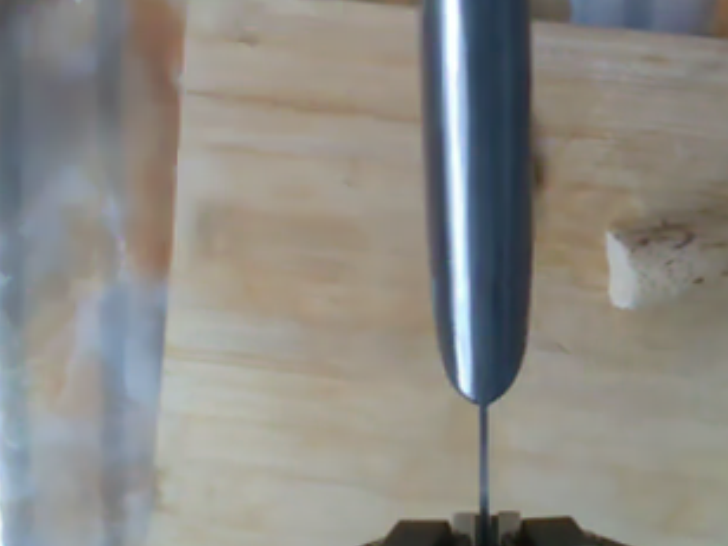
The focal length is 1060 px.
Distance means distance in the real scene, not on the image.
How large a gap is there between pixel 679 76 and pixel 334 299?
15.0 cm

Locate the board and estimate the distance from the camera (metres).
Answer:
(334, 369), 0.408 metres

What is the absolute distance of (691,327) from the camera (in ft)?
1.236

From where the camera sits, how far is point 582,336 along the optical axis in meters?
0.386

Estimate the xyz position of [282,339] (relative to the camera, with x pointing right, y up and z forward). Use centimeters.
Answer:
(-3.0, -2.5, 41.0)

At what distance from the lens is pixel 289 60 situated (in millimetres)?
392

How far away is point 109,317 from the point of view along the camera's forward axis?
44.0cm

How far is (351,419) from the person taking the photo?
1.343ft

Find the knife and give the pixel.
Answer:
[476, 133]

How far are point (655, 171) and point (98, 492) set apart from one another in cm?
25.7

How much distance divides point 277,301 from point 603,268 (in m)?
0.122

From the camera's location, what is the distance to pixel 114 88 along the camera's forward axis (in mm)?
424

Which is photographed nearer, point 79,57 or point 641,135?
point 641,135

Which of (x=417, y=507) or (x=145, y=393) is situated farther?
(x=145, y=393)

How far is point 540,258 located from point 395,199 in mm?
57

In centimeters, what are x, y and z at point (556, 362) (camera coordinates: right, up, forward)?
(7.1, -3.3, 38.9)

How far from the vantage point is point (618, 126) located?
14.60 inches

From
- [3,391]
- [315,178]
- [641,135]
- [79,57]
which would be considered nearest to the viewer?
[641,135]

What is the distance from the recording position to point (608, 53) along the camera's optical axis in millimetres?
368
